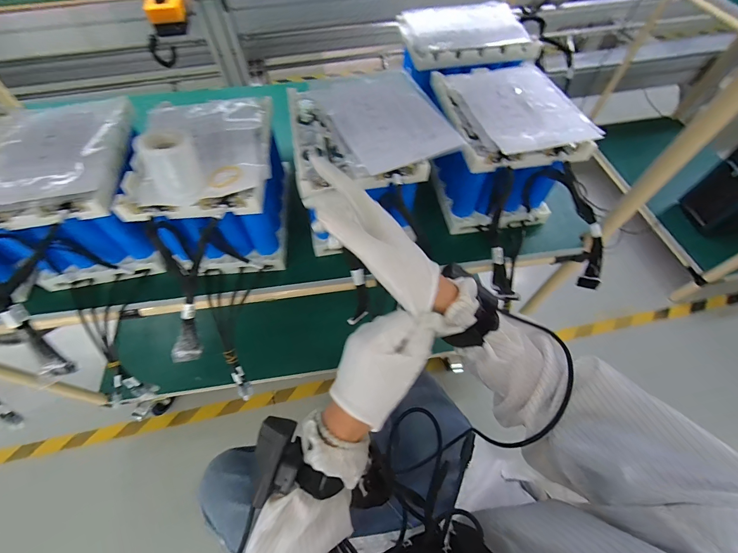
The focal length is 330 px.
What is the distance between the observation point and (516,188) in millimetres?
508

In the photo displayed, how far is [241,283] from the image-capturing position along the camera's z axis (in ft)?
1.768

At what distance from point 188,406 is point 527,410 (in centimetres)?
109.4

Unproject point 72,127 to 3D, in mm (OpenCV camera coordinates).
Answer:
(-433, -217, 476)

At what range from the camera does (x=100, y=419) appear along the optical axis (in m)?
1.533

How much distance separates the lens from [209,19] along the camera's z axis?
2.812ft

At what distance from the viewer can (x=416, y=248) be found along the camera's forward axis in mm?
315

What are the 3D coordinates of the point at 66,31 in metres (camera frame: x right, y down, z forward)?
(-0.750, -0.609, 0.808)

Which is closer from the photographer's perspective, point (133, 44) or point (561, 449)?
point (561, 449)

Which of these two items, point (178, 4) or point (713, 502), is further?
point (178, 4)

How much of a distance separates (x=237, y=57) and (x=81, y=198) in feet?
2.482

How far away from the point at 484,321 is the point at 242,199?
324 mm

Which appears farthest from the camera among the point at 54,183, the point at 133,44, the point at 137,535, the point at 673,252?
the point at 137,535

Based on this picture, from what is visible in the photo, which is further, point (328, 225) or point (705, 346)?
point (705, 346)

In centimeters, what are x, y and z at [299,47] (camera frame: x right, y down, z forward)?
(-23.5, -77.7, 110.4)

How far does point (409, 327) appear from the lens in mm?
295

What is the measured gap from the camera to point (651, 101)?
147.2cm

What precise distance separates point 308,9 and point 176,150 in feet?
2.783

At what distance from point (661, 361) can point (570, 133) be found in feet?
3.258

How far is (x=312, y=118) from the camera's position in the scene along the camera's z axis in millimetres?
509

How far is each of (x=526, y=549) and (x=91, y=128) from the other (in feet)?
2.395

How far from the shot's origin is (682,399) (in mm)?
1076

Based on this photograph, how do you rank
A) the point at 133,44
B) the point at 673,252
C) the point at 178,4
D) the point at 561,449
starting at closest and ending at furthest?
the point at 561,449, the point at 178,4, the point at 133,44, the point at 673,252
